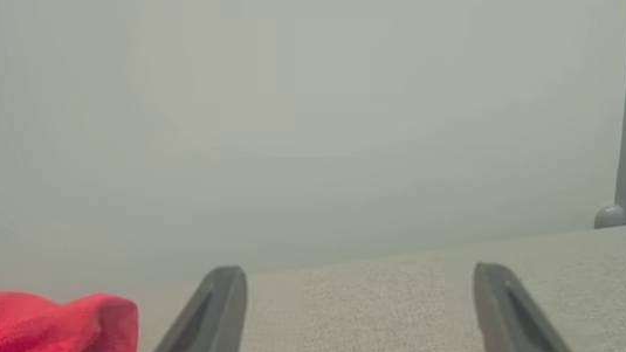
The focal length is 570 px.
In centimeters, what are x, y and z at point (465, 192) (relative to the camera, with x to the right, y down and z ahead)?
(19.5, 2.1, 72.5)

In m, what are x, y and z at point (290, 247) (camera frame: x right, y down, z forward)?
(-0.028, 0.093, 0.751)

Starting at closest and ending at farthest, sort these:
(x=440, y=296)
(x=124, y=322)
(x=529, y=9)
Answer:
(x=124, y=322)
(x=440, y=296)
(x=529, y=9)

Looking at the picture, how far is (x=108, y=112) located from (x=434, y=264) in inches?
16.90

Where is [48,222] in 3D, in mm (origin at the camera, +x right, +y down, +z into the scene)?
(-324, 59, 737)

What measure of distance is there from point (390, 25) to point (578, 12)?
0.705 feet

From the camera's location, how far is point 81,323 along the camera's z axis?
0.841 ft

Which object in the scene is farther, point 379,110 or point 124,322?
point 379,110

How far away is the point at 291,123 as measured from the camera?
0.692 m

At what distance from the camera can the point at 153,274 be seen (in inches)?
30.02

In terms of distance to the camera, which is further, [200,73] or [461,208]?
[461,208]

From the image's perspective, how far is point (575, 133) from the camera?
69.7 cm

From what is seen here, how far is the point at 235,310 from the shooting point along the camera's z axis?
9.5 cm

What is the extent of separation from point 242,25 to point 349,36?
0.116 metres

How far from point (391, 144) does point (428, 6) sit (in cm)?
16.1

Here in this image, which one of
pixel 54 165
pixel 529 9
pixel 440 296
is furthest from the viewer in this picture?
pixel 54 165

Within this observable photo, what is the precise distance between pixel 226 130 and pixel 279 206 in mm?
114

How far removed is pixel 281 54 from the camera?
2.174 ft

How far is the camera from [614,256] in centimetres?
40.8

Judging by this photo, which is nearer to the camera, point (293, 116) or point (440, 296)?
point (440, 296)

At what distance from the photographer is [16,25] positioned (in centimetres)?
65.0

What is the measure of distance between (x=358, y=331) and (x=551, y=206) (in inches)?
18.36

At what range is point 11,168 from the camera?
2.331ft
